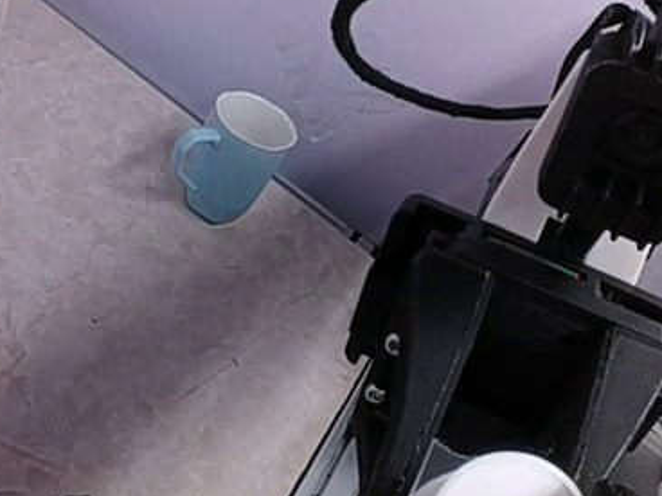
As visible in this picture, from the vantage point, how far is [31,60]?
0.640 m

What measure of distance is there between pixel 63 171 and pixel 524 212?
0.489m

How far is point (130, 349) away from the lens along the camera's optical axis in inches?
18.61

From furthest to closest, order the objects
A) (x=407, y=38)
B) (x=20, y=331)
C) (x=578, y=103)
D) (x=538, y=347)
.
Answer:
1. (x=407, y=38)
2. (x=20, y=331)
3. (x=538, y=347)
4. (x=578, y=103)

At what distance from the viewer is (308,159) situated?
0.784 meters

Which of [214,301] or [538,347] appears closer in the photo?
[538,347]

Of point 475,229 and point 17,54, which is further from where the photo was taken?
point 17,54

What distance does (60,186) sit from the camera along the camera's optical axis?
545mm

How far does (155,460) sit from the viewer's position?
42.1 cm

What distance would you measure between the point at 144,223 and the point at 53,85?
0.685ft

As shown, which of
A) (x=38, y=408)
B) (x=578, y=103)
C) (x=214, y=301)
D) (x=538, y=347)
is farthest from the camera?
(x=214, y=301)

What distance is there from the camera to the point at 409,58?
2.215ft

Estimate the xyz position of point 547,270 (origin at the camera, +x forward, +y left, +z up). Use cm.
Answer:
(16.9, -6.0, -0.7)

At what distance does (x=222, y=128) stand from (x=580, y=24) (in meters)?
0.373

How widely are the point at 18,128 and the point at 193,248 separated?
0.212m

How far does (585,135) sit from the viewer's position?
0.421ft

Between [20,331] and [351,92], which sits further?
[351,92]

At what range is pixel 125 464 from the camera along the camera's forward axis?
407 millimetres

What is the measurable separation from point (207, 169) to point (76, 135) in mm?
153

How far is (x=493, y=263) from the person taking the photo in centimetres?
16.5

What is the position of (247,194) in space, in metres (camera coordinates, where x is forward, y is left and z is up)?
(0.592, 0.078, 0.050)

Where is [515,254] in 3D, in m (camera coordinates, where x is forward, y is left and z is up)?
(0.172, -0.051, -0.002)

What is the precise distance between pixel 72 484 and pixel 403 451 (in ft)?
1.075
